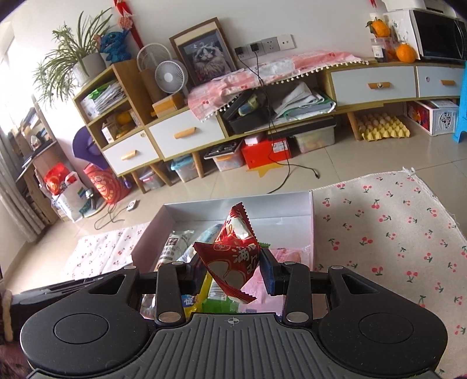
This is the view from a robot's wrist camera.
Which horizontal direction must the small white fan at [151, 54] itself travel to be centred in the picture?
Right.

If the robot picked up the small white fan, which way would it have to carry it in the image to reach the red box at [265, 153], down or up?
Down.

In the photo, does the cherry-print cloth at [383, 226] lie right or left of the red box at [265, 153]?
Right.

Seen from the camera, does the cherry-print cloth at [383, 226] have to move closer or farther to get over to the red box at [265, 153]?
Farther.

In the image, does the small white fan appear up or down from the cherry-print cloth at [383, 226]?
Up.

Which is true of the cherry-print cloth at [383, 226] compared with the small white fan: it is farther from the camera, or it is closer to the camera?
Closer.

